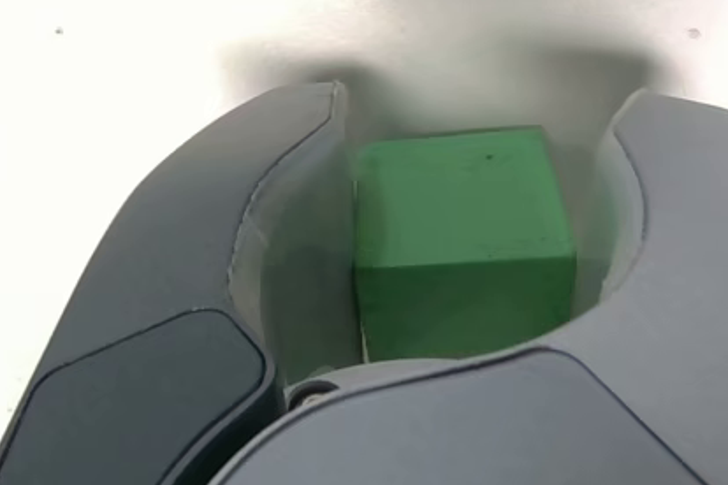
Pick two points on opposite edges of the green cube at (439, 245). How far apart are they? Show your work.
Real size ≈ 3.8 cm
Endpoints: (356, 253), (570, 235)
Size in the image = √((570 - 356)² + (253 - 235)²) = 215 px
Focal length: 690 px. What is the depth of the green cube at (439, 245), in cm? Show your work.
Depth = focal length × real size / size in the image = 690 × 3.8 / 215 = 12.2 cm
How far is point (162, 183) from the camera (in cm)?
9.6
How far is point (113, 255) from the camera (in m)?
0.09
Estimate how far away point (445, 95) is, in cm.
15.2
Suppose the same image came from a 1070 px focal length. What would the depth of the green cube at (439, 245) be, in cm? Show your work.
Depth = focal length × real size / size in the image = 1070 × 3.8 / 215 = 18.9 cm
